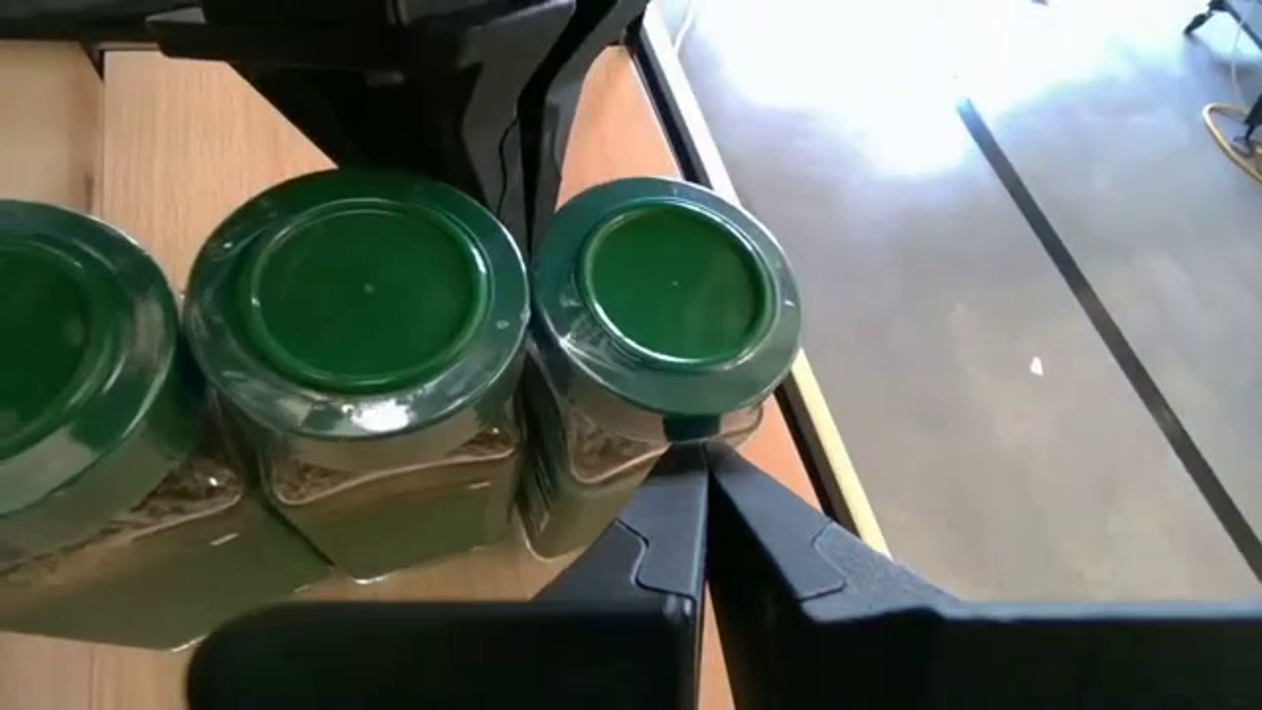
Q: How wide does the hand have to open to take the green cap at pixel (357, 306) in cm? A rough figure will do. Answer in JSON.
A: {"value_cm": 4}
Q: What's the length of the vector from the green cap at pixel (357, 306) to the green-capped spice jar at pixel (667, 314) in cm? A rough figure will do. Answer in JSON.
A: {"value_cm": 5}
